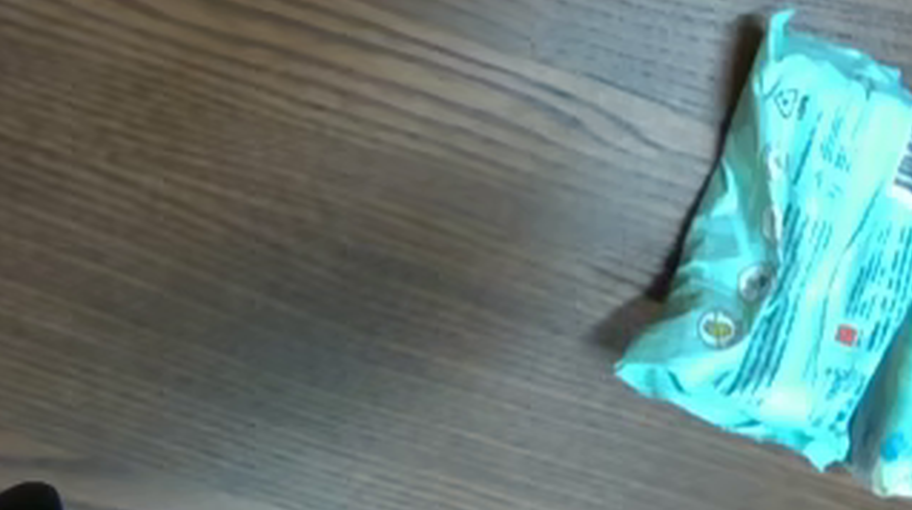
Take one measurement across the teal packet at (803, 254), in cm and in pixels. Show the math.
Physical size ≈ 12.0 cm
Edge pixels: (726, 429), (886, 67)
Apparent size = sqrt((886 - 726)^2 + (429 - 67)^2) = 396 px
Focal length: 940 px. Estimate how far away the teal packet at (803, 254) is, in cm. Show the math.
Depth = focal length * physical size / apparent size = 940 * 12.0 / 396 = 28.5 cm
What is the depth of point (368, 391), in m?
0.299
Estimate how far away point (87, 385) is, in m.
0.292
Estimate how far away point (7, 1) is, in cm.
27.4
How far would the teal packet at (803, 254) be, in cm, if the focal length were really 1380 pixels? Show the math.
Depth = focal length * physical size / apparent size = 1380 * 12.0 / 396 = 41.8 cm
